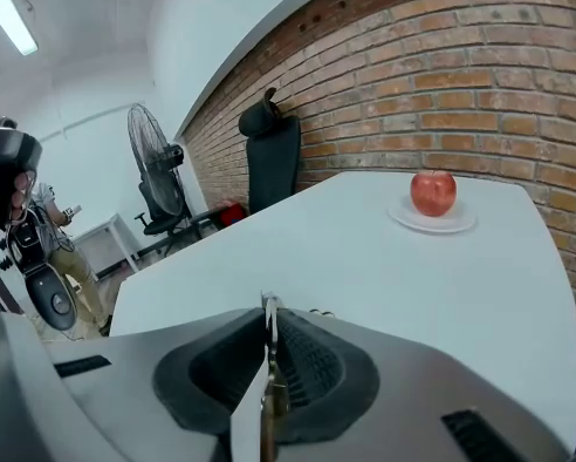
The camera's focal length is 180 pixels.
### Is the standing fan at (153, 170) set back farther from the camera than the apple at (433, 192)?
yep

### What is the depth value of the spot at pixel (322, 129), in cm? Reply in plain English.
The distance from the camera to the spot at pixel (322, 129) is 69.5 cm.

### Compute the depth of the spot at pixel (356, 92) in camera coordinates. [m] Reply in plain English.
In this image, the depth of the spot at pixel (356, 92) is roughly 0.518 m.

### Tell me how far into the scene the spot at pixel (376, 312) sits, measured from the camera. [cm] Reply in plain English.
In camera coordinates, the spot at pixel (376, 312) has a depth of 16.5 cm.

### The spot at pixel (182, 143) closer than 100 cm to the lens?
nope

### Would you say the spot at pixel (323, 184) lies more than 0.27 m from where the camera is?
yep

